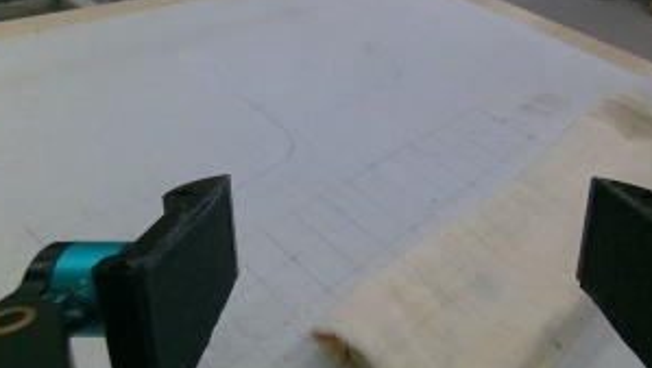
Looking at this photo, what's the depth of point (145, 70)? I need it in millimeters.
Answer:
342 mm.
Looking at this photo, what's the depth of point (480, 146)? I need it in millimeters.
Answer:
309 mm.
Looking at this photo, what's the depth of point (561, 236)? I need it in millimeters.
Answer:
228 mm.
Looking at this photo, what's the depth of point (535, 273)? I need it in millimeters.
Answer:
209 mm.
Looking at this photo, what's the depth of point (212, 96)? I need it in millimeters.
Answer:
324 mm.
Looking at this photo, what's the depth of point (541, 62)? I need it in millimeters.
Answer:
421 mm.
